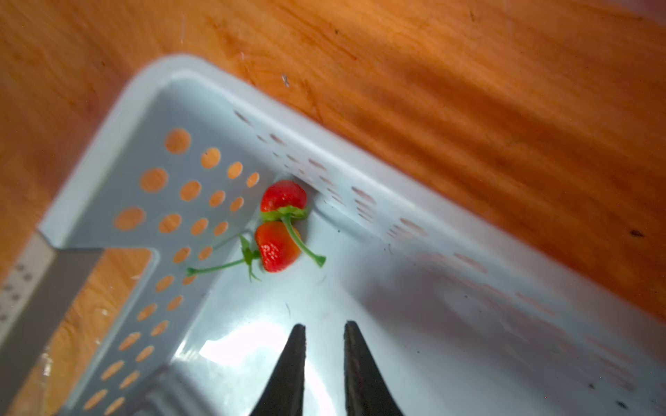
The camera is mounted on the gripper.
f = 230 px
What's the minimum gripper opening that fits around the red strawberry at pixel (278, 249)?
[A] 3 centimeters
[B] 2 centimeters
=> [B] 2 centimeters
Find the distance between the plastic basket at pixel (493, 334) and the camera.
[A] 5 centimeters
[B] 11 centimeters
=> [B] 11 centimeters
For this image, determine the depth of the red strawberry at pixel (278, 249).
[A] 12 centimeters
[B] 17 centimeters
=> [A] 12 centimeters
